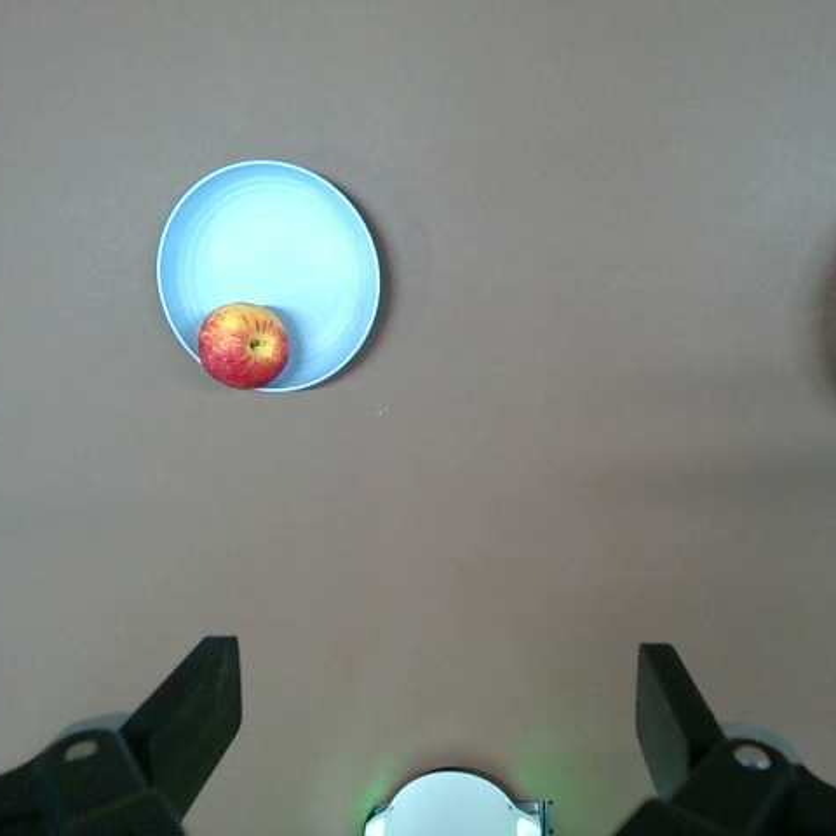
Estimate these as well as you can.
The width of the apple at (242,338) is 73 millimeters.
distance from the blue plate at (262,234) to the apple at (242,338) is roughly 102 millimeters
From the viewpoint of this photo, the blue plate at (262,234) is 600 millimeters away.
